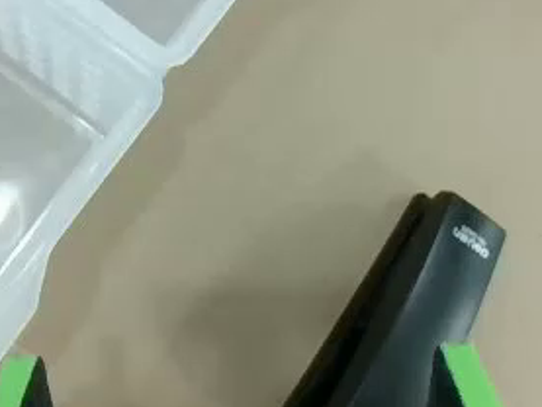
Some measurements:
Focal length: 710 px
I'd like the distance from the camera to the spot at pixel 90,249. 25.2 centimeters.
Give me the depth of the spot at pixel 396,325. 22.7 centimeters.
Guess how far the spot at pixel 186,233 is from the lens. 26.0 centimeters.
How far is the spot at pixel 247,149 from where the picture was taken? 26.7 centimeters.
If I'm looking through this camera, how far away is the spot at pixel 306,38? 27.7 centimeters.
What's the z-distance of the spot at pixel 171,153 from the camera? 26.1 centimeters.
